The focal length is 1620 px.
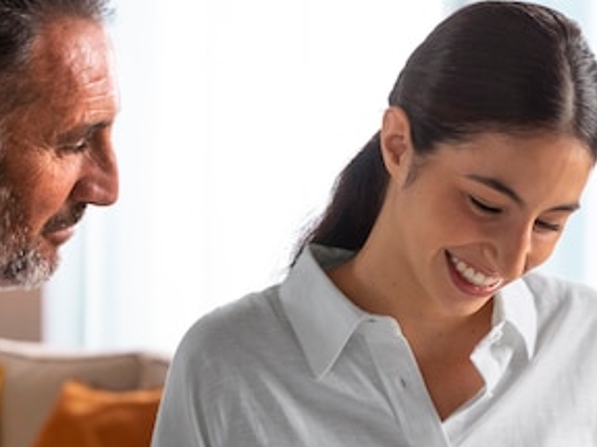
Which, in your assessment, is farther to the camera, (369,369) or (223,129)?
(223,129)

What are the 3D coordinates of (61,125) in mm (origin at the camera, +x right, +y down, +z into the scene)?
(-172, -71, 1173)

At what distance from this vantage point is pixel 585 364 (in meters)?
1.63

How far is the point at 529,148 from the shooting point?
1.49 metres

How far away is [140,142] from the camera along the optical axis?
15.9 ft

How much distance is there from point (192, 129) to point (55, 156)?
361 cm

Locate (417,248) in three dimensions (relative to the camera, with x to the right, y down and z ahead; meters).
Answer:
(0.11, 0.02, 1.54)

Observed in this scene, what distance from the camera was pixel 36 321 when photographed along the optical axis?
17.4ft

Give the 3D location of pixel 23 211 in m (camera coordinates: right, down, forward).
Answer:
(-0.20, -0.01, 1.17)

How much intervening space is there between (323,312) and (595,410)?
299 millimetres

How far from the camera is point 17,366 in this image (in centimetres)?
441

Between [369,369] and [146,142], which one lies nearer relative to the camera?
[369,369]

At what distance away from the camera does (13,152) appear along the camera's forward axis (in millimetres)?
1153

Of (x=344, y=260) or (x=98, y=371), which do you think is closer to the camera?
(x=344, y=260)

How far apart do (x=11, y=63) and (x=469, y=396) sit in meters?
0.64

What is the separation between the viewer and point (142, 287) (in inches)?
191

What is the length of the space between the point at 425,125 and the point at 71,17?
473 mm

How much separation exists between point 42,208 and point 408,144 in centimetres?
50

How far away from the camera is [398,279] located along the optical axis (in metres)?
1.59

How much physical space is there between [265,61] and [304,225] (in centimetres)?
287

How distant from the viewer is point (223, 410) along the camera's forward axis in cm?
149
